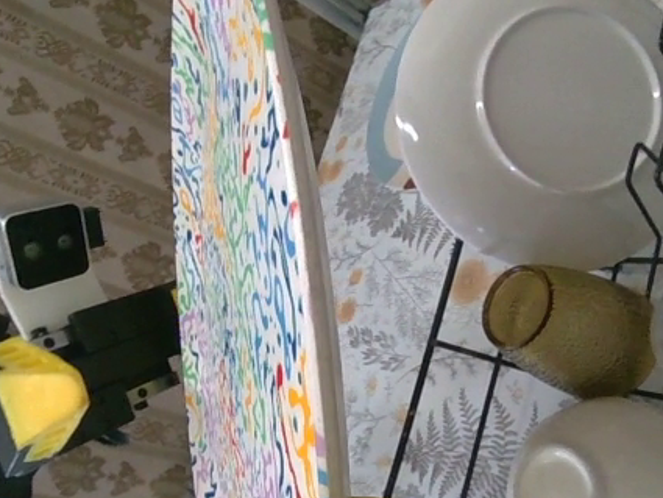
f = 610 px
Find out if the surface at x=198, y=330 is farther than 23 in from the camera

No

The surface at x=593, y=447 — depth? (in inches)

11.3 in

How far does the surface at x=334, y=72 lie from the point of view of this shot? (in inches)

37.5 in

What's the distance from my viewpoint to the surface at x=629, y=117? (in inches)

14.2 in

Need the closer of the surface at x=645, y=11 and the surface at x=317, y=359 to the camera.

The surface at x=317, y=359

